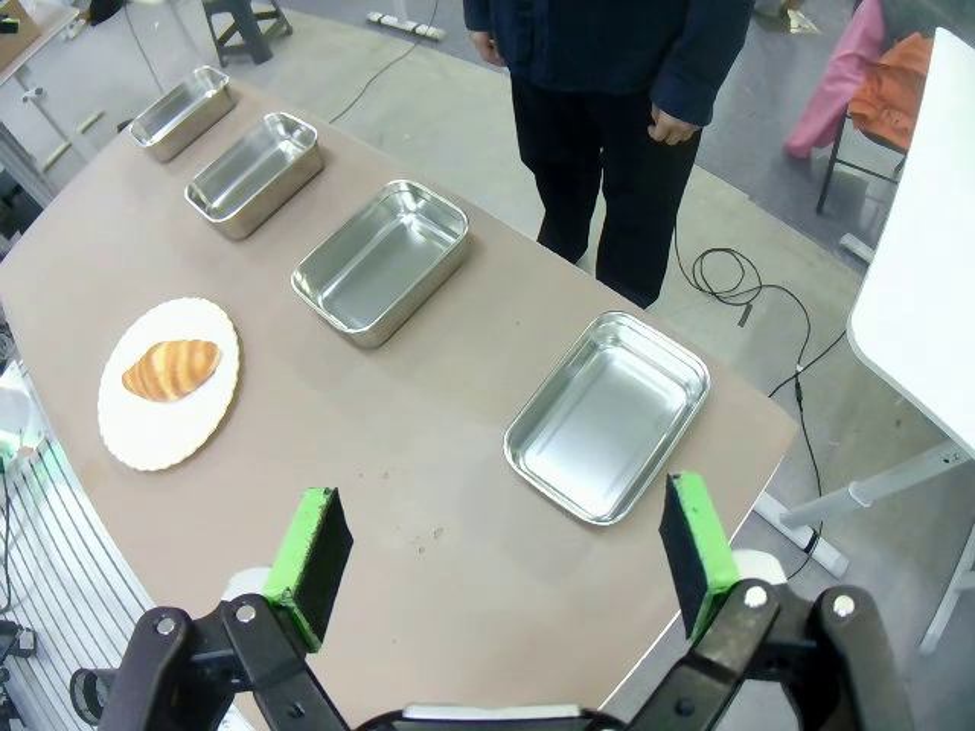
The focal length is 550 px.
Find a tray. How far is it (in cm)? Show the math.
Pixel: (594, 434)
Edge pixels: (552, 374), (664, 458)
Size in the image = √((664 − 552)² + (458 − 374)²) = 140 px
Actual size ≈ 13.6 cm
Distance = focal length × actual size ÷ size in the image = 550 × 13.6 ÷ 140 = 53.4 cm
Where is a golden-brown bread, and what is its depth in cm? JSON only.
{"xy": [174, 369], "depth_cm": 56.3}
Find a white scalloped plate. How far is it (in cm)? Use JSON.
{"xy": [150, 434], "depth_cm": 56.1}
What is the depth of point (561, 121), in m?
1.01
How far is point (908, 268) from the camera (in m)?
0.57
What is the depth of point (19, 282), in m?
0.72
